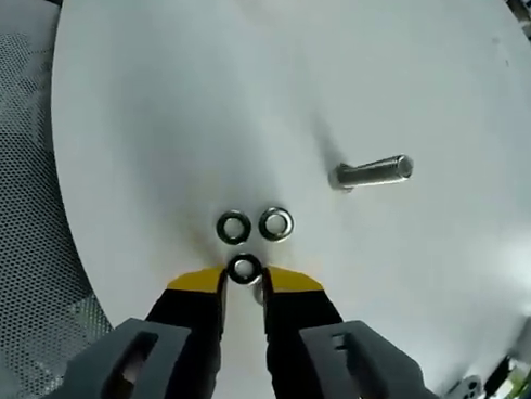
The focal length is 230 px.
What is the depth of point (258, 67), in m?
0.133
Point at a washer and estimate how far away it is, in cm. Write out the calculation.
Position in the image: (273, 211)
Endpoints: (263, 236), (287, 213)
Size in pixels = √((287 − 263)² + (236 − 213)²) = 33 px
Physical size ≈ 1.8 cm
Depth = focal length × physical size ÷ size in pixels = 230 × 1.8 ÷ 33 = 12.5 cm
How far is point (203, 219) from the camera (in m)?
0.125
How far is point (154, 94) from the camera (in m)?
0.134
